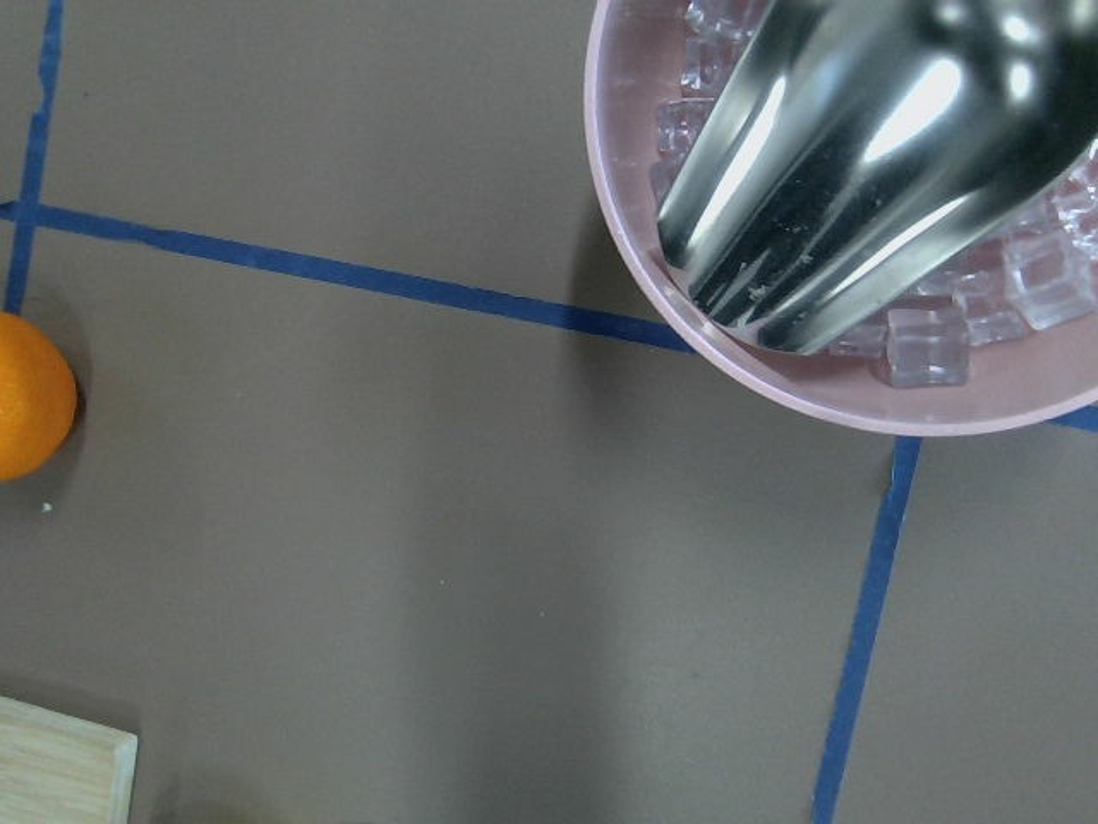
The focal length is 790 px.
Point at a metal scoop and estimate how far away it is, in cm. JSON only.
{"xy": [879, 129], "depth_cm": 24.7}
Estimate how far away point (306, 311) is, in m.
0.353
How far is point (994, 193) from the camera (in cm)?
23.7
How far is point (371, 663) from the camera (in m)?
0.360
